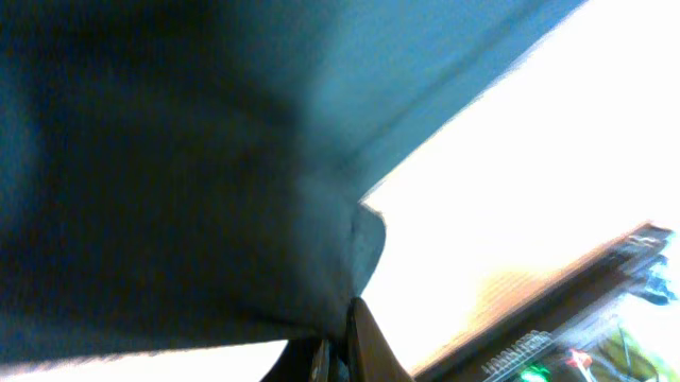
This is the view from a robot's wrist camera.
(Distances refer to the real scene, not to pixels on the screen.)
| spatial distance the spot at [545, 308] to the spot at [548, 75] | 0.172 m |
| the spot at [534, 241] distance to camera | 0.210 m |
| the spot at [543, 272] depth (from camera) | 0.237 m |
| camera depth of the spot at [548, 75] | 0.143 m |
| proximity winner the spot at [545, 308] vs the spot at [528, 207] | The spot at [528, 207] |
